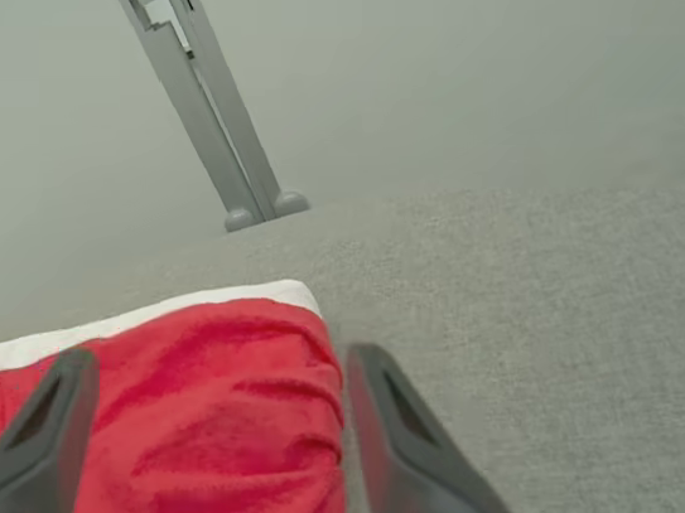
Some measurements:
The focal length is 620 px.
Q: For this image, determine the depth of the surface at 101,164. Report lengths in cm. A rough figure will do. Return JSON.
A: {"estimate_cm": 76}
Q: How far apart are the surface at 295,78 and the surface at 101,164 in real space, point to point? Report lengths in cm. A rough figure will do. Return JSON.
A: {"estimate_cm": 26}
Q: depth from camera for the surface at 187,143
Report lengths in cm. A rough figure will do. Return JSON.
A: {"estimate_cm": 74}
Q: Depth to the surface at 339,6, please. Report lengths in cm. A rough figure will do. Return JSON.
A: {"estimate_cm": 66}
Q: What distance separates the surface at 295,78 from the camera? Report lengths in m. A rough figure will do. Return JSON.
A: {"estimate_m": 0.70}
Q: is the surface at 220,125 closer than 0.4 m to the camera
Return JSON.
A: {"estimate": false}
